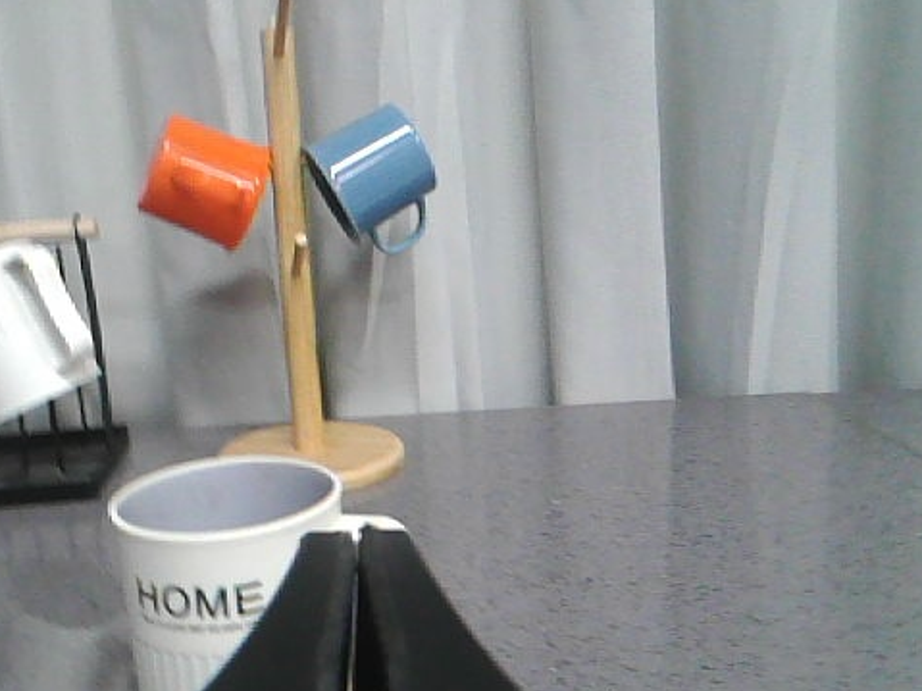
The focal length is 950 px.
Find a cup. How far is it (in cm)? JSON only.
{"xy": [372, 170], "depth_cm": 60.3}
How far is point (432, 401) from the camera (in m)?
0.759
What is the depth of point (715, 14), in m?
0.677
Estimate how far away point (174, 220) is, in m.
0.618
